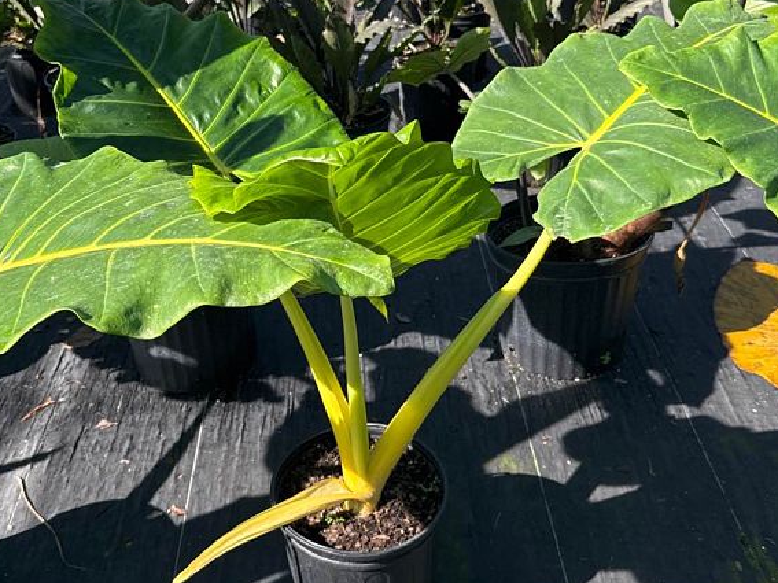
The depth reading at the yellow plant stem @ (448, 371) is 1.40 m.
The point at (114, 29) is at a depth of 1.61 m.
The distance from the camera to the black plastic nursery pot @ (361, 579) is 1.40 m.
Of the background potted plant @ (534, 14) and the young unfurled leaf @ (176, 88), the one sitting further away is the background potted plant.
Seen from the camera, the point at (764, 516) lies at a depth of 1.65 m.
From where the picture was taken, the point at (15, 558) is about 1.65 m away.
